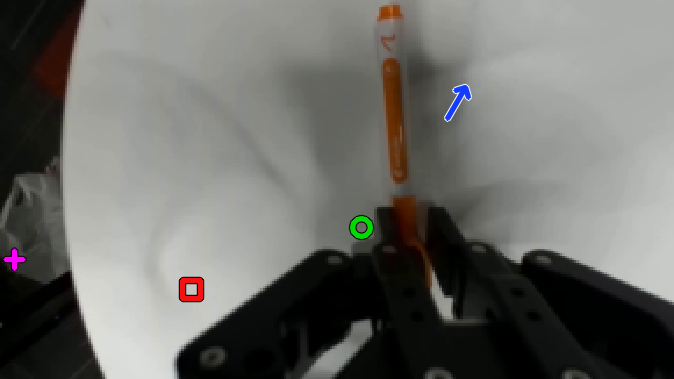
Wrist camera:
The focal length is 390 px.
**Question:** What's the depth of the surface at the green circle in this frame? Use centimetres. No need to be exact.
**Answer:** 18

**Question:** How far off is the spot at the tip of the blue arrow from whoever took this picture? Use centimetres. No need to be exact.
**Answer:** 16

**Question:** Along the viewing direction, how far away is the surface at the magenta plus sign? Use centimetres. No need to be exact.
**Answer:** 84

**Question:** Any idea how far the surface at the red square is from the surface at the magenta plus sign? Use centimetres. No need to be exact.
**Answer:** 89

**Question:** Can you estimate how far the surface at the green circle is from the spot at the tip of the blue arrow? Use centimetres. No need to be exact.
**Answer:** 8

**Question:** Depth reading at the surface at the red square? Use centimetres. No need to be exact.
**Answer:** 21

